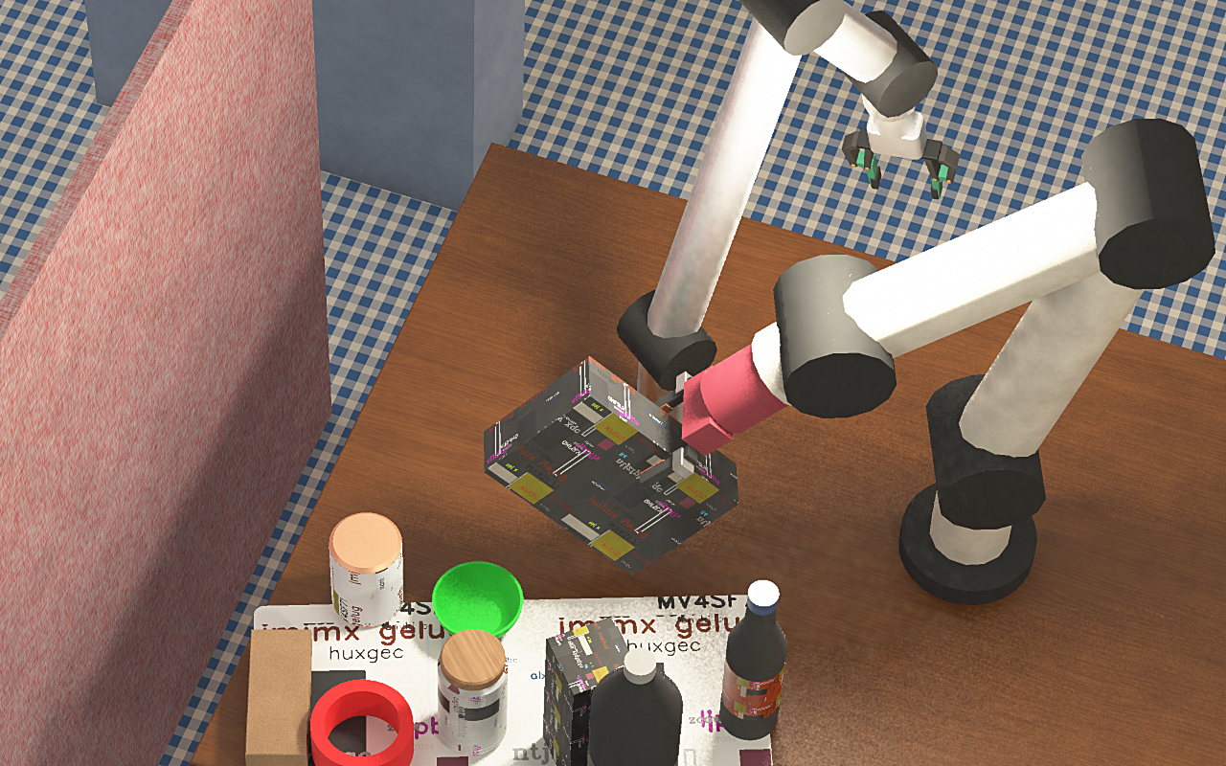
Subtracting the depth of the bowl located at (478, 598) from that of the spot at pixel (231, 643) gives 2.4 feet.
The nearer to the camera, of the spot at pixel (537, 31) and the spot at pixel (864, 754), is the spot at pixel (864, 754).
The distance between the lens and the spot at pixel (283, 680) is 12.4 feet.
